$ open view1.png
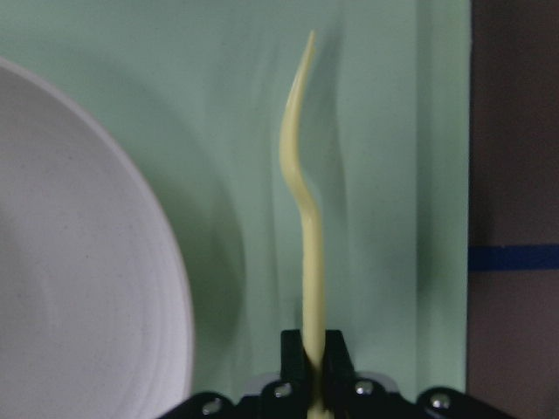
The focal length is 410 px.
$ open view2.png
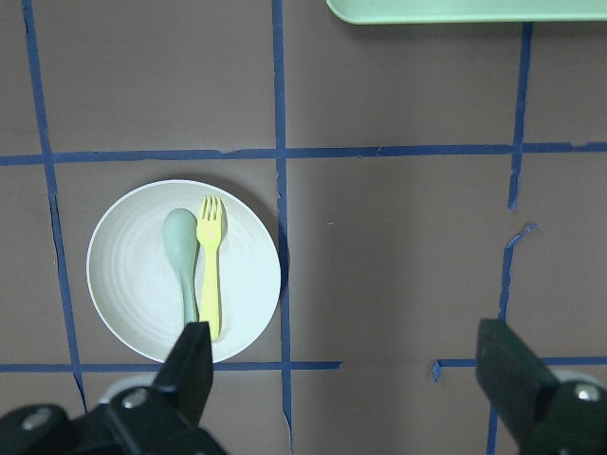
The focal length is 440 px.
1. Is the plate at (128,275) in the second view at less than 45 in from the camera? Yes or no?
Yes.
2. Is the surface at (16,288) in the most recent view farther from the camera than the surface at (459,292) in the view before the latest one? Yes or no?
Yes.
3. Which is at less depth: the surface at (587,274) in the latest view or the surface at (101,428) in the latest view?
The surface at (101,428) in the latest view.
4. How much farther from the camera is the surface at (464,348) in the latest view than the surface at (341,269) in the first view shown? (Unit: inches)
13.2 in.
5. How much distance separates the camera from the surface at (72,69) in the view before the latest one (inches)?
6.0 in.
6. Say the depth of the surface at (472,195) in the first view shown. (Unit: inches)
6.1 in.
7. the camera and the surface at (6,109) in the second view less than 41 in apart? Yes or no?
Yes.
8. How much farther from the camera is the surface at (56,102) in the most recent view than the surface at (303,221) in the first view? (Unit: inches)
11.2 in.
